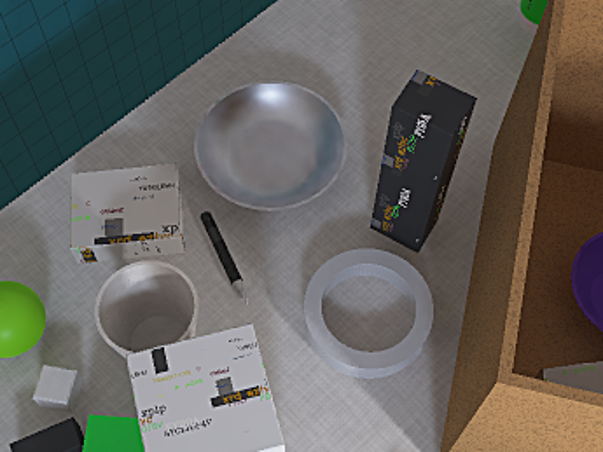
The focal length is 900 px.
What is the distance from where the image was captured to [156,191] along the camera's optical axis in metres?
0.758

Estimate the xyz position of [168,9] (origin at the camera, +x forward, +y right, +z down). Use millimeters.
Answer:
(1171, -173, -282)

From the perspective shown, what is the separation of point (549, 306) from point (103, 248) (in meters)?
0.370

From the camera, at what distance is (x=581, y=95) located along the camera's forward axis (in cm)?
71.8

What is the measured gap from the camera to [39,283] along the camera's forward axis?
0.750 metres

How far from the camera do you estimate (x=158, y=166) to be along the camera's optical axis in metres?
0.768

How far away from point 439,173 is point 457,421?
175mm

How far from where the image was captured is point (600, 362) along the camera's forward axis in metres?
0.698

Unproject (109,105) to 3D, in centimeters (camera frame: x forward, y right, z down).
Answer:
(121.6, -26.0, -16.3)

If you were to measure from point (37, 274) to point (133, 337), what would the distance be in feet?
0.338

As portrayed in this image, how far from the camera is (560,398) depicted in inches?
19.20

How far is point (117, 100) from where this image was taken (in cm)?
122.3

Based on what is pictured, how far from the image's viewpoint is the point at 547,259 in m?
0.763

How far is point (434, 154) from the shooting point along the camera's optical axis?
633mm

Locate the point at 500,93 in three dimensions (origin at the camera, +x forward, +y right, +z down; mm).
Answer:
(844, 187, -124)
